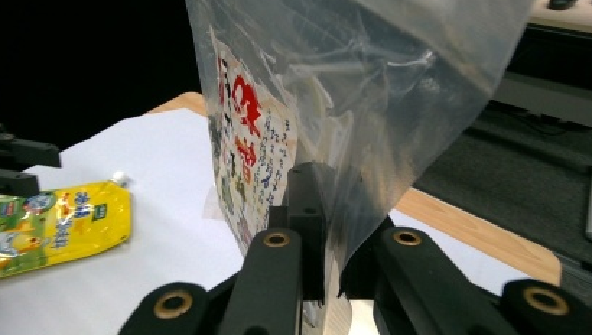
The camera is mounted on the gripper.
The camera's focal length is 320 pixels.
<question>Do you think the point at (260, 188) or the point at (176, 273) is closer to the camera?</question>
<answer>the point at (260, 188)</answer>
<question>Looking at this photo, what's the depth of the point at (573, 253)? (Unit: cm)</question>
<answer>about 119 cm</answer>
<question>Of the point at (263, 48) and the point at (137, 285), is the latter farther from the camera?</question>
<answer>yes</answer>
